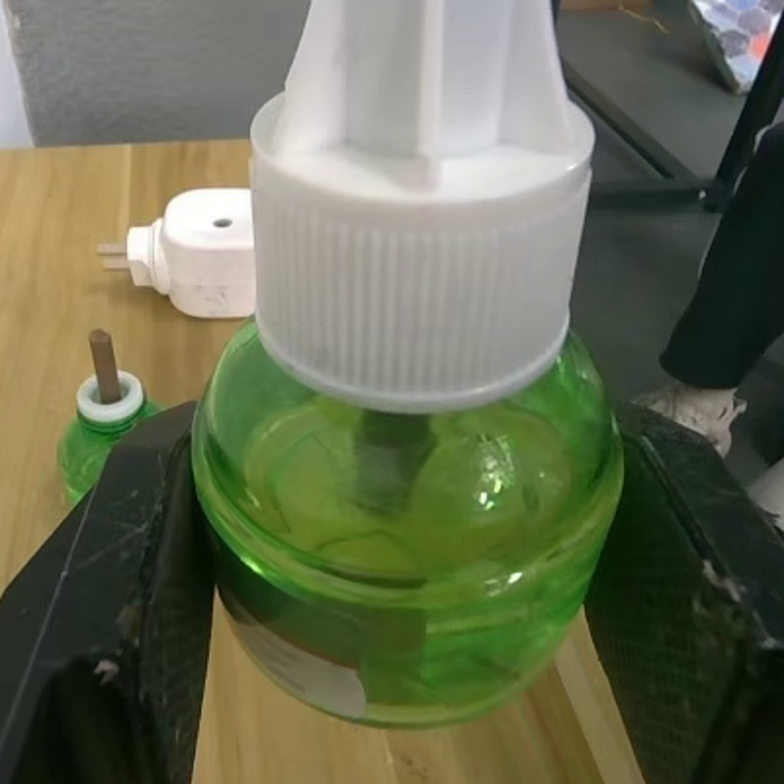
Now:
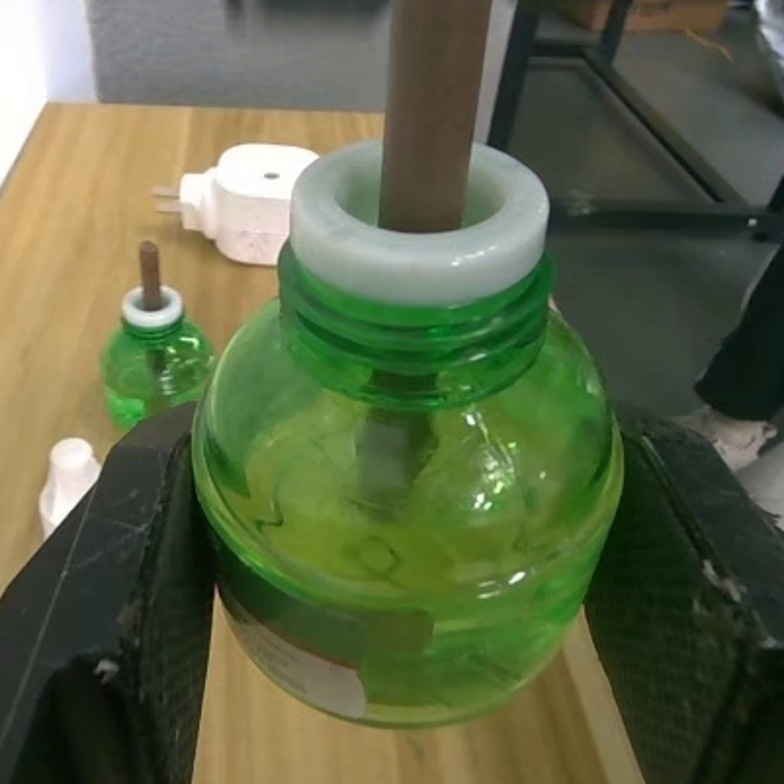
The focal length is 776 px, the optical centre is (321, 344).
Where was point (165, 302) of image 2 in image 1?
[123, 391]
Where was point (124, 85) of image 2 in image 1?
[58, 120]
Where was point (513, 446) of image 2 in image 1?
moved
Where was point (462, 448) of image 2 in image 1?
moved
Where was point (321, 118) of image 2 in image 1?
hidden
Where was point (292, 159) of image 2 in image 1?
[242, 202]
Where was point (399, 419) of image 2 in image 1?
moved
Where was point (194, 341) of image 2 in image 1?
hidden
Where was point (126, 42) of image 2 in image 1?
[56, 75]
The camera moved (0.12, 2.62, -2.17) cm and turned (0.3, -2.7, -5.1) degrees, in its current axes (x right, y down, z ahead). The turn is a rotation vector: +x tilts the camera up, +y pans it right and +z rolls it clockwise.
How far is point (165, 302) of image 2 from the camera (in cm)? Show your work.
In image 1: (123, 391)
Lens distortion: small
With the camera's turn undone = (123, 391) rotated by (-0.3, 2.7, 5.1) degrees = (158, 379)
Shift in y = 379 - 302 = 77 px
Pixels from centre = 379 - 344 = 35 px
Depth = (focal length · move down - pixels from centre · move ahead) / shift = (776 · 2.62 - 35 · (-2.17)) / 77 = (2033.12 - (-75.95)) / 77 = 2109.07 / 77 = 27.4 cm
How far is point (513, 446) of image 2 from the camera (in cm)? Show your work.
In image 1: it moved, so can't triangulate
Depth ≈ 6.8 cm
